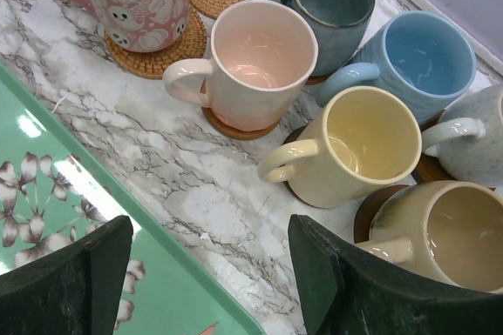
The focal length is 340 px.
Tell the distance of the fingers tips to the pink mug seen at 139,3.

roughly 219 mm

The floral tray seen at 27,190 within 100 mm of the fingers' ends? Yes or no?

no

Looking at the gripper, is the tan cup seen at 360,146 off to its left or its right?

right

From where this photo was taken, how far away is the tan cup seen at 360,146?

roughly 327 mm

